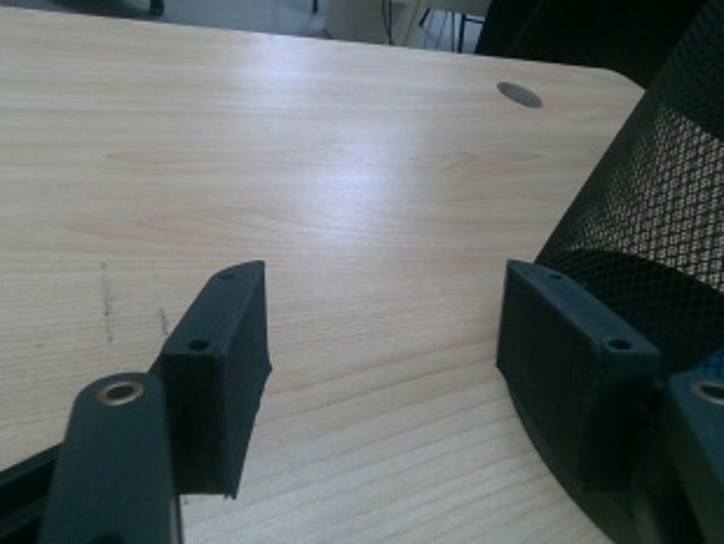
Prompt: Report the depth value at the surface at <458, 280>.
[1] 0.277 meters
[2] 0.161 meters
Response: [1]

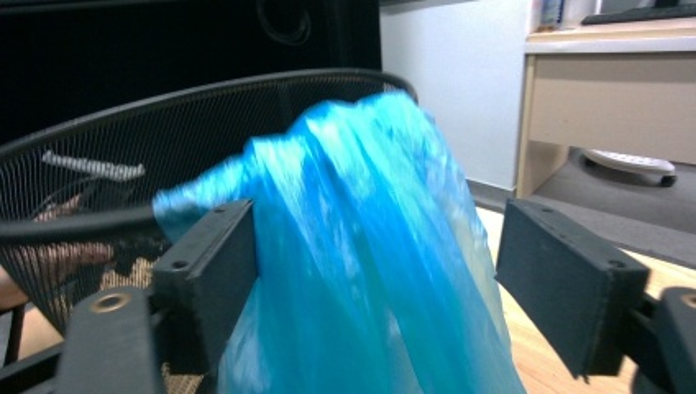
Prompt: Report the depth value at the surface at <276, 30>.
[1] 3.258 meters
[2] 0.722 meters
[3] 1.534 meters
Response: [3]

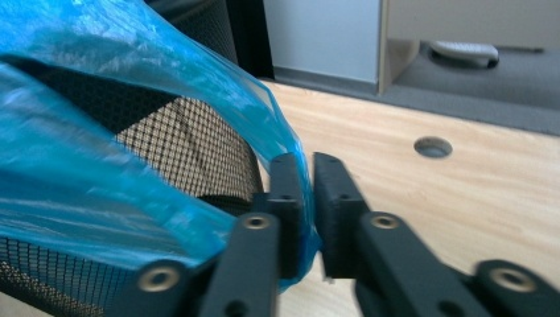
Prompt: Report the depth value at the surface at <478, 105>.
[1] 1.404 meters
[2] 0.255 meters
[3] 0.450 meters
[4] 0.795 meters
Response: [1]

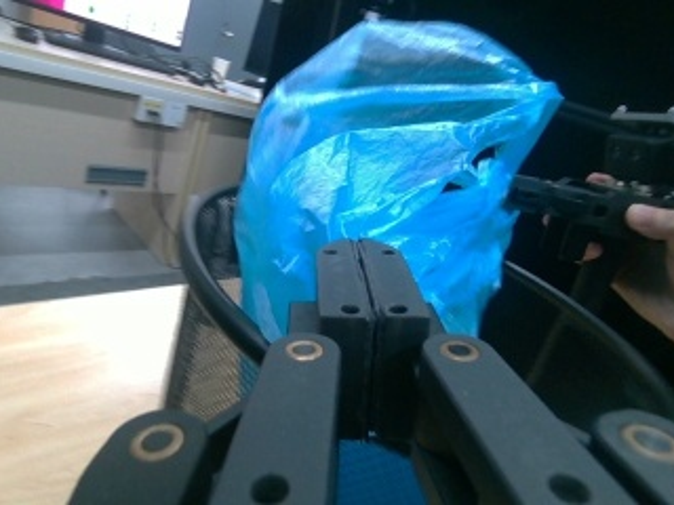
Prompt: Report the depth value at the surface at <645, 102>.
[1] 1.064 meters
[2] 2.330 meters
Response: [1]

